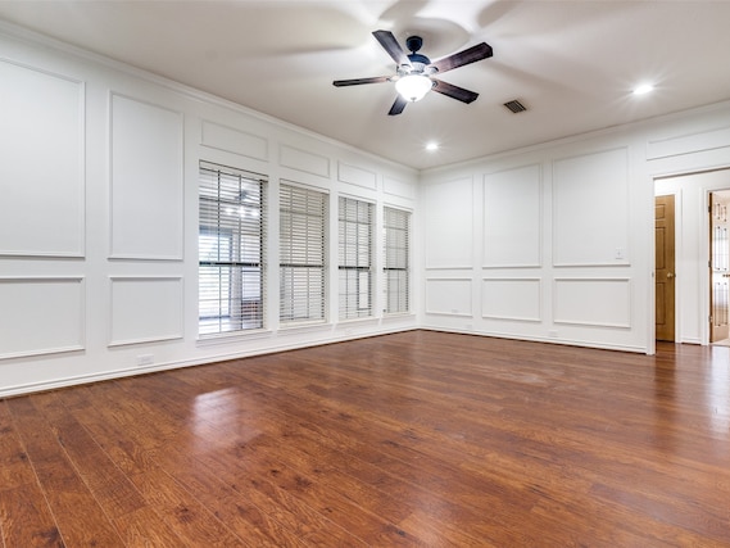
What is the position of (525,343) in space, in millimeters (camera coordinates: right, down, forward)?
(2269, 977, 5383)

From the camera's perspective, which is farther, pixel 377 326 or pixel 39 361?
pixel 377 326

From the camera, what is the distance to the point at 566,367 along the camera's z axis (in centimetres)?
386

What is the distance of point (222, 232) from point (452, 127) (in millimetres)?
3092

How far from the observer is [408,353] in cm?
470

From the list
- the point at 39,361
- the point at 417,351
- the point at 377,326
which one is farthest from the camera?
the point at 377,326

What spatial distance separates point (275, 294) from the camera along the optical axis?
477 cm

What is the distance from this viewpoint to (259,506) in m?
1.56

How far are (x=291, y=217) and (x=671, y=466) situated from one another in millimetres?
4372

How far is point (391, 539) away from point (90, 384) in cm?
317

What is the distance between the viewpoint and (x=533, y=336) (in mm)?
5509

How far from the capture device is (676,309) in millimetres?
5340

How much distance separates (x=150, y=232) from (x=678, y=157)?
19.1ft

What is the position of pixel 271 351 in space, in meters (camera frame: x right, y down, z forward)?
(-1.12, 0.93, 4.74)

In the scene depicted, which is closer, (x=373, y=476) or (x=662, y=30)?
(x=373, y=476)

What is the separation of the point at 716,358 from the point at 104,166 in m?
6.58

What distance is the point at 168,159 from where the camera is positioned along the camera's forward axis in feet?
12.9

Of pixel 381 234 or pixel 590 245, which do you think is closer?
pixel 590 245

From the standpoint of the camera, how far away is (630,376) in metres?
3.48

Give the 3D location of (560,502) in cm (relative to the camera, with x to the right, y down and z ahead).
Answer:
(79, 92, 153)

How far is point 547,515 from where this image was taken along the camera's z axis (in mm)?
1446

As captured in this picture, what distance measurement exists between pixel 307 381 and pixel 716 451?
2764 mm

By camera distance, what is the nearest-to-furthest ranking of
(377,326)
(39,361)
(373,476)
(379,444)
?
(373,476) → (379,444) → (39,361) → (377,326)
